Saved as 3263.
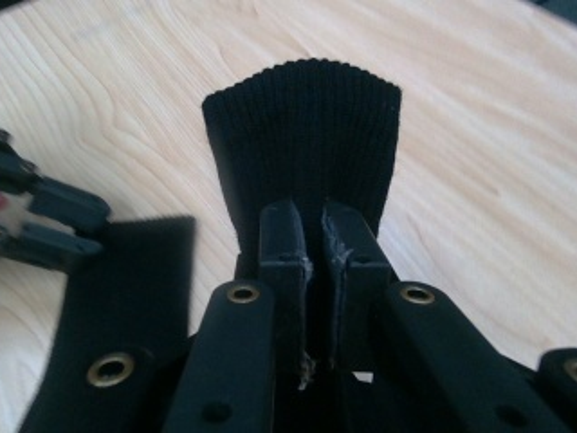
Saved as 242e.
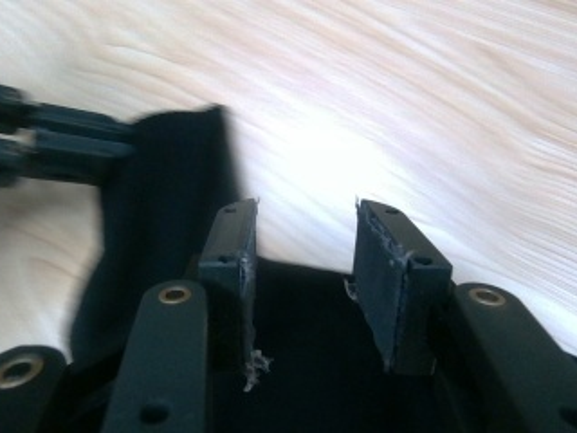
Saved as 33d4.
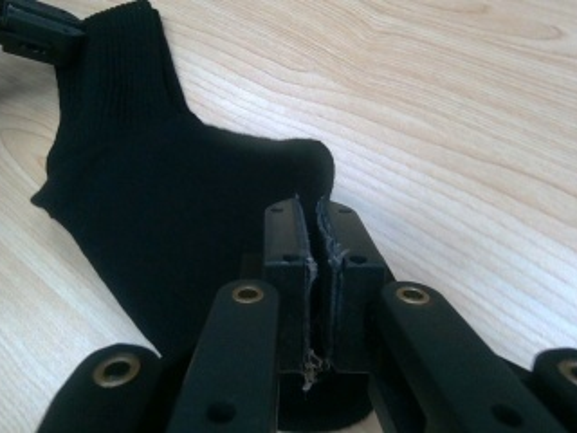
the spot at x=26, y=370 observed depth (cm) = 17.0
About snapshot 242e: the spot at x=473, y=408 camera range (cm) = 6.1
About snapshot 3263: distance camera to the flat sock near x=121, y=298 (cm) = 21.4
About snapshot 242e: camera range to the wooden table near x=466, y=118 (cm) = 18.6
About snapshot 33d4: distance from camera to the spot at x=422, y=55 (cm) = 22.8
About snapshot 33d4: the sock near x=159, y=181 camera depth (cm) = 19.7
